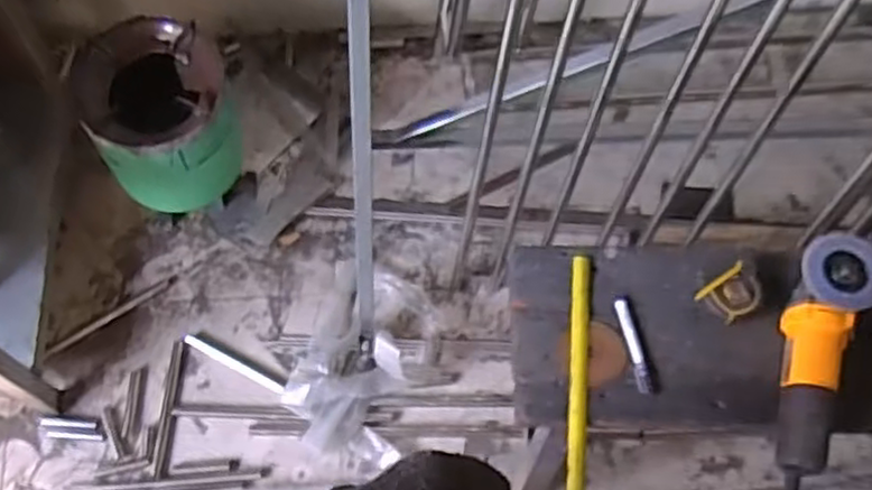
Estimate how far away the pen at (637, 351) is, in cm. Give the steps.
Opposite edges: (620, 297), (648, 394)
Real size across the line of sight ≈ 13.1 cm
Apparent size = √((648 - 620)² + (394 - 297)²) = 101 px
Focal length ≈ 780 px
Depth = focal length × real size / apparent size = 780 × 13.1 / 101 = 101.2 cm
